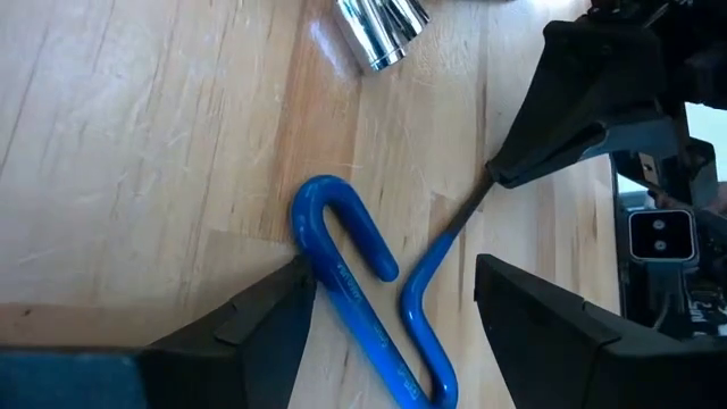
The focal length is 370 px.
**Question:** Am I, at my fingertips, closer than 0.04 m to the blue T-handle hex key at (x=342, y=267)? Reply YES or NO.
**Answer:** YES

